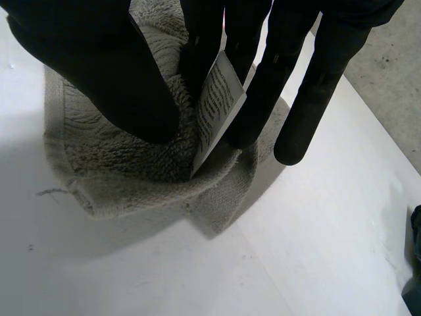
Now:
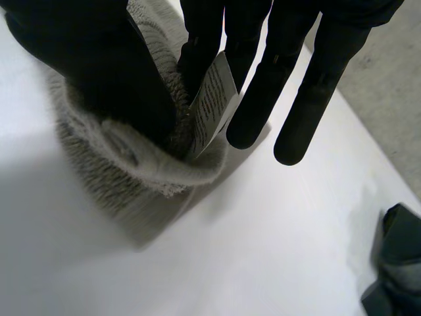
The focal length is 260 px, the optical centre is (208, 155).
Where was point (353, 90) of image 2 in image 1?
[371, 90]
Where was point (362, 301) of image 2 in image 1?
[403, 296]
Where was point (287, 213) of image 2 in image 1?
[330, 211]
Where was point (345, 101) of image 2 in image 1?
[363, 101]
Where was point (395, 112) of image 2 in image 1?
[413, 111]
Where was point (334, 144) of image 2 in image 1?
[360, 144]
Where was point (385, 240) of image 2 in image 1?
[420, 237]
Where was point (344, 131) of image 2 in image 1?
[366, 130]
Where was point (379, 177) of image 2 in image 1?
[402, 175]
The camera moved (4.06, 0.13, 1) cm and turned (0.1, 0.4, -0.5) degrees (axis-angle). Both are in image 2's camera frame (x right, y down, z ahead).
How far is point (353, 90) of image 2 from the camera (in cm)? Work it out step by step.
Match in image 1: (371, 90)
Lens distortion: small
Without the rotation = (371, 90) rotated by (-0.1, -0.4, 0.5) degrees = (369, 92)
Parallax in x = 369 − 353 = 16 px
Pixels from centre = 369 − 208 = 161 px
Depth = (focal length × move right − pixels from centre × move ahead) / parallax = (260 × 4.06 − 161 × 1) / 16 = (1055.6 − 161) / 16 = 894.6 / 16 = 55.9 cm
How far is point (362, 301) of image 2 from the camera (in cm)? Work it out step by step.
Match in image 1: (403, 296)
Lens distortion: small
Without the rotation = (403, 296) rotated by (-0.1, -0.4, 0.5) degrees = (399, 298)
Parallax in x = 399 − 362 = 37 px
Pixels from centre = 399 − 208 = 191 px
Depth = (focal length × move right − pixels from centre × move ahead) / parallax = (260 × 4.06 − 191 × 1) / 37 = (1055.6 − 191) / 37 = 864.6 / 37 = 23.4 cm
